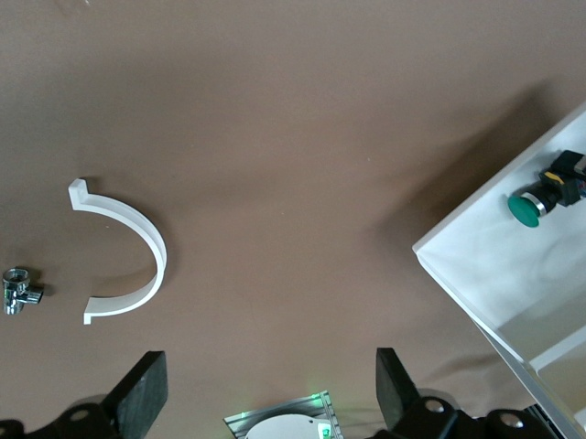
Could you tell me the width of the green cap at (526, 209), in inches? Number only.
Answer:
0.9
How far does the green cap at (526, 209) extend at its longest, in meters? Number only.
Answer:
0.039
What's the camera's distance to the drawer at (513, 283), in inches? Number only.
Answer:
17.6
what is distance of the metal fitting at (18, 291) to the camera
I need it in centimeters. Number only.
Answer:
41.0
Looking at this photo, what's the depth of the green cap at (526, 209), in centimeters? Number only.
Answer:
35.4
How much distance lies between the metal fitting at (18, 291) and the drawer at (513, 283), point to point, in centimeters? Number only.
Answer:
60.0
